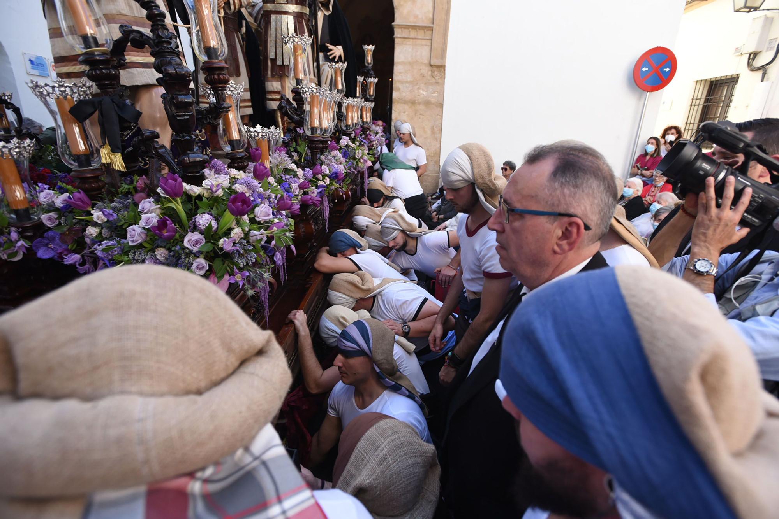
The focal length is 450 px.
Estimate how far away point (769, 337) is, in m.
1.171
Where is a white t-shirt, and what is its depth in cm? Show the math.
Pixel: (378, 404)
Opposite edges: (328, 398), (426, 421)
Size in pixels = √((426 − 328)² + (421 − 398)²) = 101 px
Real size ≈ 37.8 cm
Depth = focal length × real size / size in pixels = 450 × 37.8 / 101 = 168.4 cm
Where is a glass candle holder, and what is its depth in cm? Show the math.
Pixel: (66, 124)
Opposite edges: (53, 81), (87, 169)
Size in pixels = √((87 − 53)² + (169 − 81)²) = 94 px
Real size ≈ 29.2 cm
Depth = focal length × real size / size in pixels = 450 × 29.2 / 94 = 139.8 cm
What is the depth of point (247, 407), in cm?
70.3
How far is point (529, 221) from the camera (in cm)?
129.1
